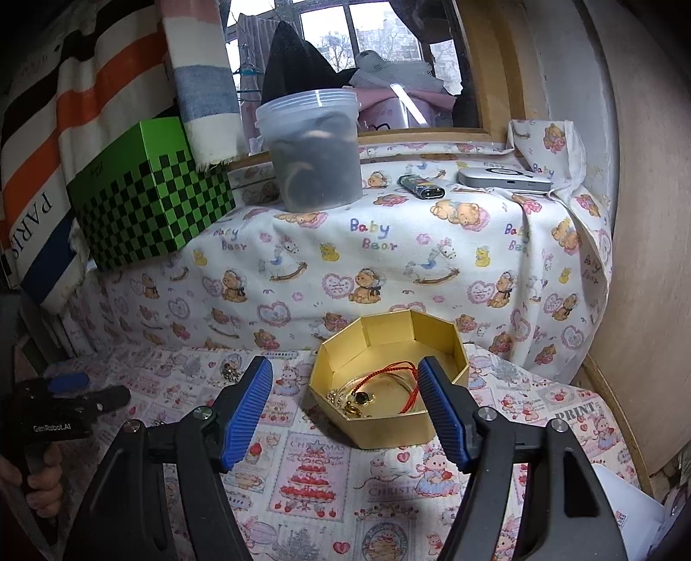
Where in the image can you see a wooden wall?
[644,259]

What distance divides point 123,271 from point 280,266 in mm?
235

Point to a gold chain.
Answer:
(352, 401)

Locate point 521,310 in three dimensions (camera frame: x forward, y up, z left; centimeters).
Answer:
(21.4, -1.9, -16.9)

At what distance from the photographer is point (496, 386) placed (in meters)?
0.206

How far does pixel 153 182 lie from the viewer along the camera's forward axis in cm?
17.4

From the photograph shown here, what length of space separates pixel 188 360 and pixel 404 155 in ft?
1.186

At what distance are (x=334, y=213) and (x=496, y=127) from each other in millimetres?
275

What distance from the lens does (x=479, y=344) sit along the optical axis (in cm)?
25.6

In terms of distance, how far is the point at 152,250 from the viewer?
214mm

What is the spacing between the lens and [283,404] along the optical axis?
0.730 ft

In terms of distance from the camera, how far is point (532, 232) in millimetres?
177

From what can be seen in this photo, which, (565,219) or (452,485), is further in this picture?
(565,219)

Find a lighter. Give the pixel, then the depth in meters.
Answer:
(421,186), 0.214 meters

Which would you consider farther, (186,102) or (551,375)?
(551,375)

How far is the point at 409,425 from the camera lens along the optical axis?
151mm

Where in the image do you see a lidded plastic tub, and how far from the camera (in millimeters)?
(313, 151), 195 millimeters

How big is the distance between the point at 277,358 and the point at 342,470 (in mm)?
146

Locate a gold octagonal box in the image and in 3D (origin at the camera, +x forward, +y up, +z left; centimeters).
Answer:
(391, 380), at (22.3, -7.9, -4.0)

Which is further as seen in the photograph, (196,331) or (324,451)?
(196,331)

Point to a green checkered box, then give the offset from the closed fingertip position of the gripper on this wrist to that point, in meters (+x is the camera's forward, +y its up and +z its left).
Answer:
(147,194), offset (0.051, 0.124, 0.181)

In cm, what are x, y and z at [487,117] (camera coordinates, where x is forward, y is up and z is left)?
(26.7, 23.7, -19.4)

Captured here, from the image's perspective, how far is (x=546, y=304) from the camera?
0.721 ft
